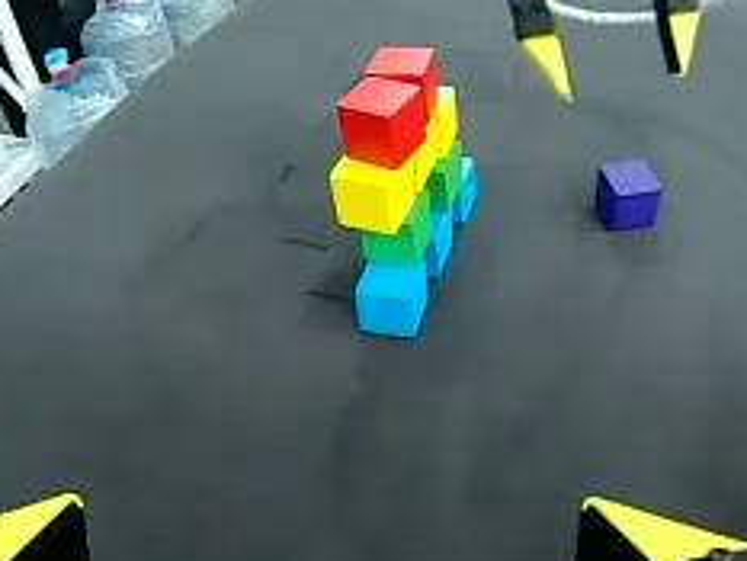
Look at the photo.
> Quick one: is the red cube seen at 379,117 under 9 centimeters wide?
Yes.
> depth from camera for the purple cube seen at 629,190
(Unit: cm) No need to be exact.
37 centimeters.
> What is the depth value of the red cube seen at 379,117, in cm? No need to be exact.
30 centimeters.
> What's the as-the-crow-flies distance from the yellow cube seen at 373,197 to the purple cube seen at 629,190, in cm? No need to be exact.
17 centimeters.
